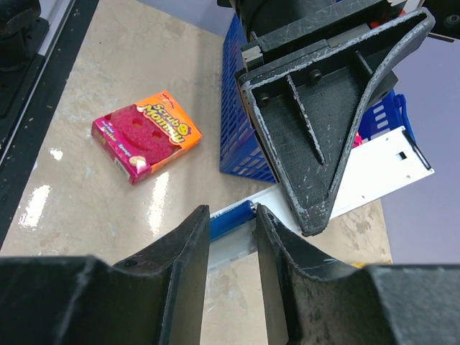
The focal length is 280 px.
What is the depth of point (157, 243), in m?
0.09
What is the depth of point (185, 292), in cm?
7.7
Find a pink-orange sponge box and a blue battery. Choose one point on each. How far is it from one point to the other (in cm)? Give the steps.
Pink-orange sponge box: at (146, 134), depth ≈ 43.5 cm
Blue battery: at (235, 217), depth ≈ 15.2 cm
Offset across the image ≈ 16.3 cm
Depth offset = 43.5 - 15.2 = 28.3 cm
Distance = √(offset across the image² + depth offset²) = √(16.3² + 28.3²) = 32.7 cm
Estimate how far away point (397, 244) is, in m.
0.63
